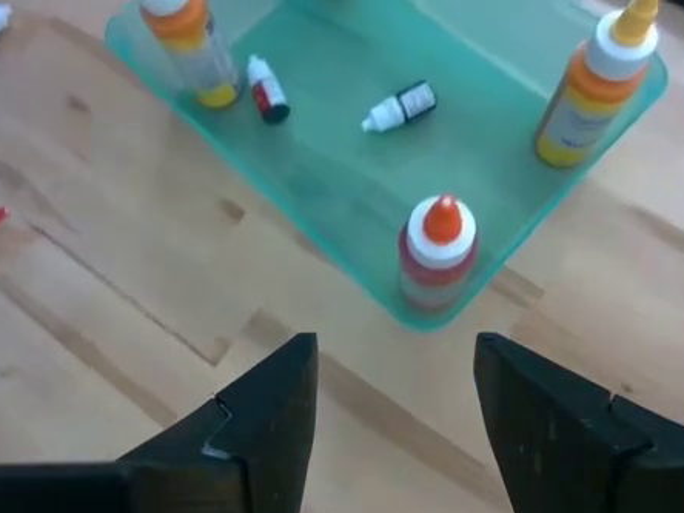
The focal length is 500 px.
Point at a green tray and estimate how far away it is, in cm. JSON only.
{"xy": [347, 48], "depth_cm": 34.0}
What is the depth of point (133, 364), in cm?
29.6
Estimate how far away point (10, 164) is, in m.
0.340
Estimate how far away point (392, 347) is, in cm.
28.6
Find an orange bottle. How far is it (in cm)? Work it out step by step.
Location: (606, 67)
Endpoints: (571, 59), (625, 99)
Span in the image = √((625 - 571)² + (99 - 59)²) = 67 px
Physical span ≈ 3.2 cm
Distance from the camera = focal length · physical span / span in the image = 500 · 3.2 / 67 = 23.9 cm
